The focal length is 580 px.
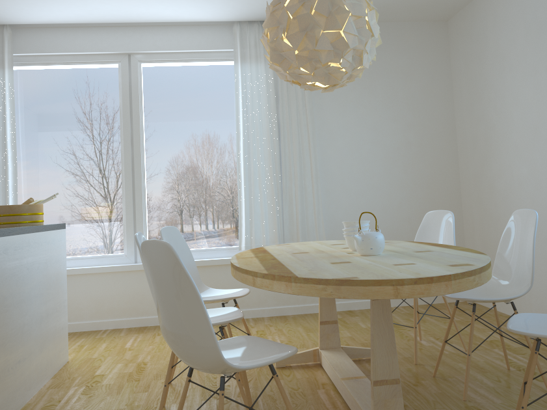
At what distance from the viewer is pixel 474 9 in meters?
4.90

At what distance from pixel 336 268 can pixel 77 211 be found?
353 cm

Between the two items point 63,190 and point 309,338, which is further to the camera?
point 63,190

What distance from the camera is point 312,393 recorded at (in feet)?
10.2

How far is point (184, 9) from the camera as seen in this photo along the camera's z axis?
482cm

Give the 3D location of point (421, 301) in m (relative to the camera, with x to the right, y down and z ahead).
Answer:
(1.38, 0.90, 5.42)

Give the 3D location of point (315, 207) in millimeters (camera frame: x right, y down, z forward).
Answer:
(380, 19, 5259)

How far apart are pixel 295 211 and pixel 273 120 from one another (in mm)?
853

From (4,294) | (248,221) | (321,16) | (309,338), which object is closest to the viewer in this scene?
(321,16)

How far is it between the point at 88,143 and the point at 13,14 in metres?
1.24

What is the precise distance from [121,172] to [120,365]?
1934 millimetres

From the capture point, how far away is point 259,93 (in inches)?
206

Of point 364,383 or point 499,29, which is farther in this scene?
point 499,29

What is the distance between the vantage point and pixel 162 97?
5313 millimetres

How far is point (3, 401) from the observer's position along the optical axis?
2.92m

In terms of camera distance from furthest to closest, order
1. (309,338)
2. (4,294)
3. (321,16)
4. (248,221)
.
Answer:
(248,221) > (309,338) > (4,294) > (321,16)

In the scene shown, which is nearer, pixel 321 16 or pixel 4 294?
pixel 321 16

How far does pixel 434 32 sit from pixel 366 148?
1343 millimetres

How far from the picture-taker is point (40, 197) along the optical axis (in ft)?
17.1

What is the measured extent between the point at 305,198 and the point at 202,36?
1777 mm

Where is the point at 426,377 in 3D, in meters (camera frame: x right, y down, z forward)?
(0.85, 0.95, 3.25)

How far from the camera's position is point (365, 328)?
4556 mm

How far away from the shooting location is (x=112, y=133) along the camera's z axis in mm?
5267
